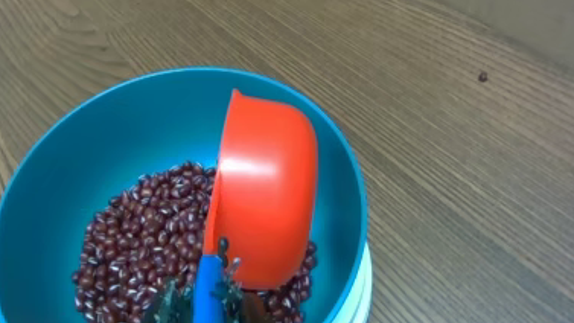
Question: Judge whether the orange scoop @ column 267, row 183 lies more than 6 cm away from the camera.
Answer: yes

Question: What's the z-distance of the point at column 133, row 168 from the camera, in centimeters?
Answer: Somewhere near 28.8 cm.

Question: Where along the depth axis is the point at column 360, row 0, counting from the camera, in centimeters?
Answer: Looks like 45.8 cm.

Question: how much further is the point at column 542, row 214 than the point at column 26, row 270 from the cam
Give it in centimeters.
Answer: Around 10.5 cm, I think.

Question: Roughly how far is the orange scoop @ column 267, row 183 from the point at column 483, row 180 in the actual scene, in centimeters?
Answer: About 24.3 cm.

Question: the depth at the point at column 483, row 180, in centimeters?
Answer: The depth is 34.2 cm.

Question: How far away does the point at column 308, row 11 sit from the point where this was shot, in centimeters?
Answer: Somewhere near 45.2 cm.

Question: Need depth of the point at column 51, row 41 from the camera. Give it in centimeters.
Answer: Looks like 44.2 cm.

